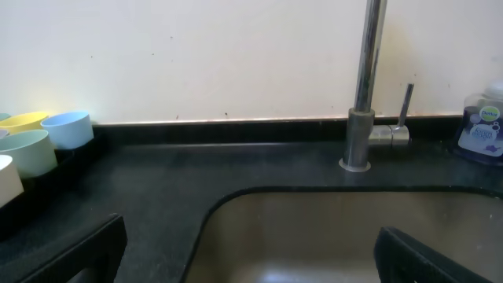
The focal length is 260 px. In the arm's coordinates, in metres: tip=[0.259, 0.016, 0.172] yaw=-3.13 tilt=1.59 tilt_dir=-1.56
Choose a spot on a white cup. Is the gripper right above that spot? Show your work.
White cup: at (12, 191)
Spot straight below the gripper: below the image
Error right in the image ~ -0.327 m
Error up in the image ~ 0.193 m
Image right, in the arm's axes = (cos(yaw), sin(yaw)) = (cos(-3.13), sin(-3.13)) = (-1.000, -0.012)
Image up, in the arm's axes = (-sin(yaw), cos(yaw)) = (0.012, -1.000)
Move = error right * image right + error up * image up = -0.327 * (-1.000, -0.012) + 0.193 * (0.012, -1.000) = (0.329, -0.189) m
Target = tip + move = (0.259, 0.016) + (0.329, -0.189) = (0.588, -0.173) m
Distance to move = sqrt(0.329**2 + (-0.189)**2) = 0.379 m
Lined up (within 0.02 m)? 0.379 >= 0.02, so no
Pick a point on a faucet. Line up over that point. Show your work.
Faucet: at (365, 134)
Spot straight below the gripper: below the image
Error right in the image ~ 0.151 m
Error up in the image ~ 0.263 m
Image right, in the arm's axes = (cos(yaw), sin(yaw)) = (cos(-3.13), sin(-3.13)) = (-1.000, -0.012)
Image up, in the arm's axes = (-sin(yaw), cos(yaw)) = (0.012, -1.000)
Move = error right * image right + error up * image up = 0.151 * (-1.000, -0.012) + 0.263 * (0.012, -1.000) = (-0.148, -0.265) m
Target = tip + move = (0.259, 0.016) + (-0.148, -0.265) = (0.111, -0.249) m
Distance to move = sqrt((-0.148)**2 + (-0.265)**2) = 0.304 m
Already lined up (within 0.02 m)? 0.304 >= 0.02, so no
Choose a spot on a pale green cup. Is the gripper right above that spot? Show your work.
Pale green cup: at (27, 145)
Spot straight below the gripper: below the image
Error right in the image ~ -0.345 m
Error up in the image ~ 0.260 m
Image right, in the arm's axes = (cos(yaw), sin(yaw)) = (cos(-3.13), sin(-3.13)) = (-1.000, -0.012)
Image up, in the arm's axes = (-sin(yaw), cos(yaw)) = (0.012, -1.000)
Move = error right * image right + error up * image up = -0.345 * (-1.000, -0.012) + 0.260 * (0.012, -1.000) = (0.348, -0.256) m
Target = tip + move = (0.259, 0.016) + (0.348, -0.256) = (0.607, -0.240) m
Distance to move = sqrt(0.348**2 + (-0.256)**2) = 0.432 m
Lined up (within 0.02 m)? 0.432 >= 0.02, so no
